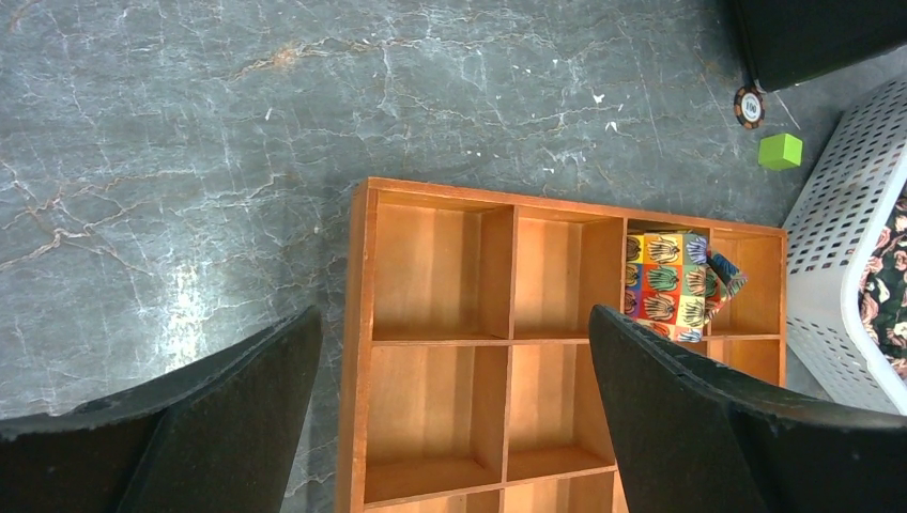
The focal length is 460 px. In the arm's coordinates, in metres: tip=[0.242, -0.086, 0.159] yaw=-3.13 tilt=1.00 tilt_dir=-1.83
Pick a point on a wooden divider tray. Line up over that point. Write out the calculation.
Wooden divider tray: pixel (482, 269)
Spot straight below the gripper: (365, 303)
Offset right in the image: about 0.076 m
Offset up in the image: about 0.021 m
Image right, in the arm's axes = (cos(yaw), sin(yaw)) = (cos(-3.13), sin(-3.13)) = (-1.000, -0.012)
Image up, in the arm's axes = (-sin(yaw), cos(yaw)) = (0.012, -1.000)
Move = offset right * image right + offset up * image up = 0.076 * (-1.000, -0.012) + 0.021 * (0.012, -1.000) = (-0.076, -0.022) m
New position = tip + move = (0.242, -0.086) + (-0.076, -0.022) = (0.166, -0.108) m
Distance to move = sqrt((-0.076)^2 + (-0.022)^2) = 0.079 m
Lined up before the move (within 0.02 m)? 0.079 >= 0.02, so no
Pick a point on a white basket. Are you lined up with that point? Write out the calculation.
White basket: pixel (851, 191)
Spot straight below the gripper: (365, 303)
Offset right in the image: about 0.386 m
Offset up in the image: about 0.086 m
Image right, in the arm's axes = (cos(yaw), sin(yaw)) = (cos(-3.13), sin(-3.13)) = (-1.000, -0.012)
Image up, in the arm's axes = (-sin(yaw), cos(yaw)) = (0.012, -1.000)
Move = offset right * image right + offset up * image up = 0.386 * (-1.000, -0.012) + 0.086 * (0.012, -1.000) = (-0.385, -0.091) m
New position = tip + move = (0.242, -0.086) + (-0.385, -0.091) = (-0.143, -0.177) m
Distance to move = sqrt((-0.385)^2 + (-0.091)^2) = 0.396 m
Lined up (within 0.02 m)? 0.396 >= 0.02, so no
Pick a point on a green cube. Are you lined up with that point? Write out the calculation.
Green cube: pixel (779, 146)
Spot straight below the gripper: (365, 303)
Offset right in the image: about 0.374 m
Offset up in the image: about 0.137 m
Image right, in the arm's axes = (cos(yaw), sin(yaw)) = (cos(-3.13), sin(-3.13)) = (-1.000, -0.012)
Image up, in the arm's axes = (-sin(yaw), cos(yaw)) = (0.012, -1.000)
Move = offset right * image right + offset up * image up = 0.374 * (-1.000, -0.012) + 0.137 * (0.012, -1.000) = (-0.372, -0.141) m
New position = tip + move = (0.242, -0.086) + (-0.372, -0.141) = (-0.130, -0.227) m
Distance to move = sqrt((-0.372)^2 + (-0.141)^2) = 0.398 m
Lined up (within 0.02 m)? 0.398 >= 0.02, so no
